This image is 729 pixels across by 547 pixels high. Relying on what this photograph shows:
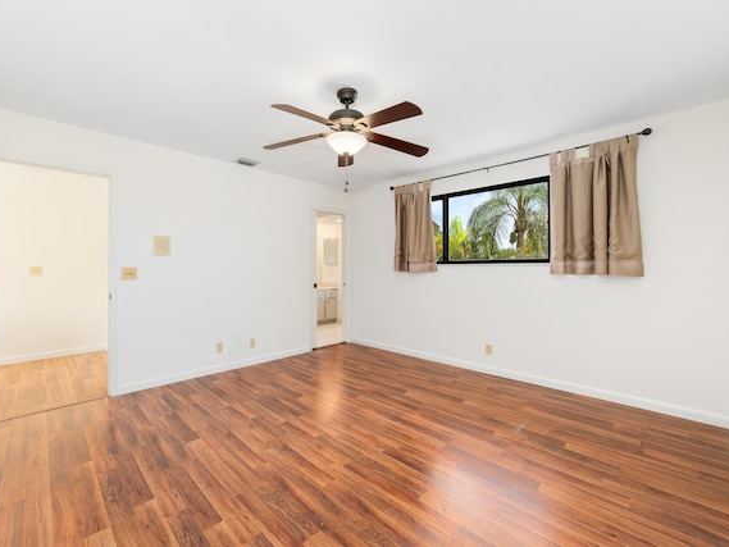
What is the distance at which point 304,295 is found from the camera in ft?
16.1

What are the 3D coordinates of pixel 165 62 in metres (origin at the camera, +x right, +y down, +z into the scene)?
(-1.25, -1.33, 2.06)

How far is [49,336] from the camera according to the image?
445cm

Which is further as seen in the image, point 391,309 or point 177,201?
point 391,309

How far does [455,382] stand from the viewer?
145 inches

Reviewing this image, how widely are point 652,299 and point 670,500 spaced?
173 centimetres

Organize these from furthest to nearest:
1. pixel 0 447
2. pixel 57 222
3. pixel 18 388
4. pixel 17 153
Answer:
pixel 57 222 > pixel 18 388 > pixel 17 153 > pixel 0 447

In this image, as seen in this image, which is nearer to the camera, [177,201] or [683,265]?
[683,265]

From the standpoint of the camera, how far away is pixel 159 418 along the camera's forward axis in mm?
2732

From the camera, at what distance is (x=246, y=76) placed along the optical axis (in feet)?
7.31

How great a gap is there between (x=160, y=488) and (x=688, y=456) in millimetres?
3319

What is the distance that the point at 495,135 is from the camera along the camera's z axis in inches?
130

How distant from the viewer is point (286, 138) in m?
3.31

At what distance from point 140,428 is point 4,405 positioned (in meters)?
1.55

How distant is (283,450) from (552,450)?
1845 mm

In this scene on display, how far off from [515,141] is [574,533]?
3218 millimetres

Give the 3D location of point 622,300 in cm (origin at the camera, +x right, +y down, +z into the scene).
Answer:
(234, 24, 313)

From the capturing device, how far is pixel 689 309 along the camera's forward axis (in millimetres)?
2836

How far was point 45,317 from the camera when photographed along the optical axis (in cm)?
444

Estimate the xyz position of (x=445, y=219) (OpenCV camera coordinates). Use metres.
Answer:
(1.05, -0.71, 4.44)

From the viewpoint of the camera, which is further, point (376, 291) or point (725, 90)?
point (376, 291)

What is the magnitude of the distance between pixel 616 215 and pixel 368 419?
111 inches

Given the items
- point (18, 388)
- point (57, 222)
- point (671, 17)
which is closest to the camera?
point (671, 17)
